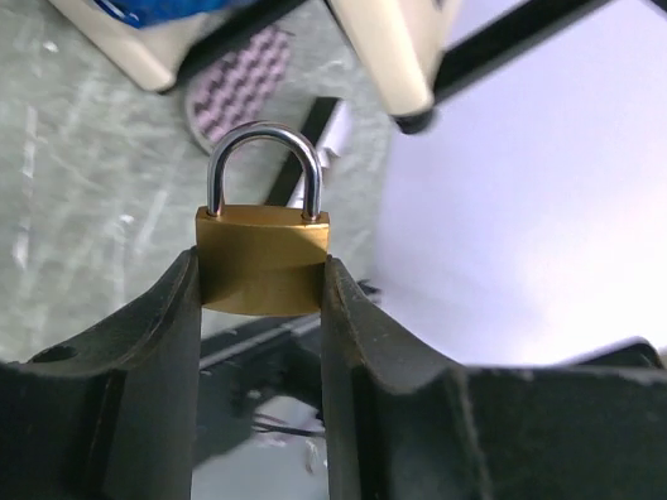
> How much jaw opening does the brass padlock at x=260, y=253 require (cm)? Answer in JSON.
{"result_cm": 3.6}
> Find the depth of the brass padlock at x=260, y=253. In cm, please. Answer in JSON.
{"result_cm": 13.6}
